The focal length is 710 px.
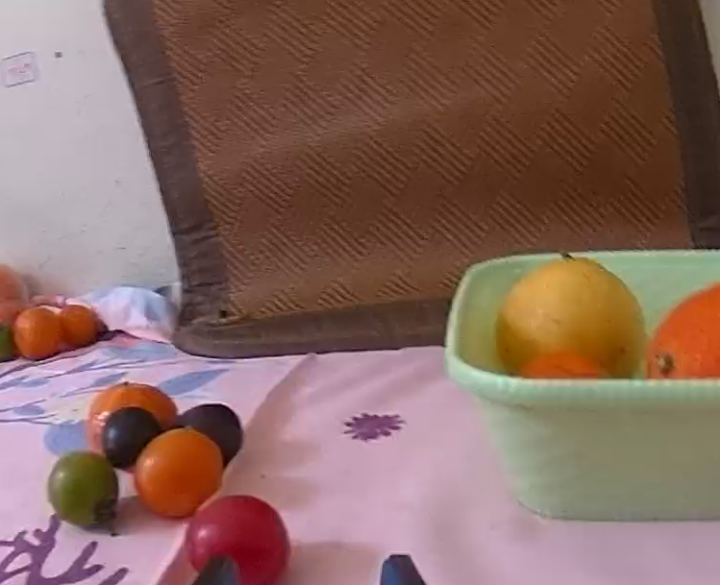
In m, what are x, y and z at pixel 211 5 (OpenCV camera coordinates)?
(-0.095, -0.196, 0.450)

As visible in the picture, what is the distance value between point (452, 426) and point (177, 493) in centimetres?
11.5

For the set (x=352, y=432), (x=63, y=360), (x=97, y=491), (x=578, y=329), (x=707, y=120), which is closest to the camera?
(x=97, y=491)

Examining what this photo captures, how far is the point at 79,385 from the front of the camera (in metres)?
0.392

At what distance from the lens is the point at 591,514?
0.681ft

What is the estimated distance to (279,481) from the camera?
0.258m

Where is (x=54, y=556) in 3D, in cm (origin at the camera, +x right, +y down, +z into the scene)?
(-10.5, 8.9, 21.9)

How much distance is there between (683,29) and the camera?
15.73 inches

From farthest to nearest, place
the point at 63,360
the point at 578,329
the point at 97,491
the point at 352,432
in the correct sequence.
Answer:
1. the point at 63,360
2. the point at 352,432
3. the point at 578,329
4. the point at 97,491

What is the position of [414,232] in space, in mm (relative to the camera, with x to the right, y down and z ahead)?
(36, -40, 474)

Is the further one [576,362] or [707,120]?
[707,120]

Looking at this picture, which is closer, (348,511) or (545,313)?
(348,511)

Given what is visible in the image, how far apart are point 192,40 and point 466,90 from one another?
18.5cm

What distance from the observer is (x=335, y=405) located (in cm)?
32.1

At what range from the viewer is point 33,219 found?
1.749ft

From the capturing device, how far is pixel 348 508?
235 millimetres

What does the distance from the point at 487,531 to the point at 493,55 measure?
1.033 feet

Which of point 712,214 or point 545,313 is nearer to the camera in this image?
point 545,313

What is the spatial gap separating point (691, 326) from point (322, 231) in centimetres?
31.3

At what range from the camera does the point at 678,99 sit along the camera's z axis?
1.350ft

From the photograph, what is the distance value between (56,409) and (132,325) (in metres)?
0.139

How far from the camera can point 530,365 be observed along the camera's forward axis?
0.808 ft

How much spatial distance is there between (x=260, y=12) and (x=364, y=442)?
30.4 cm
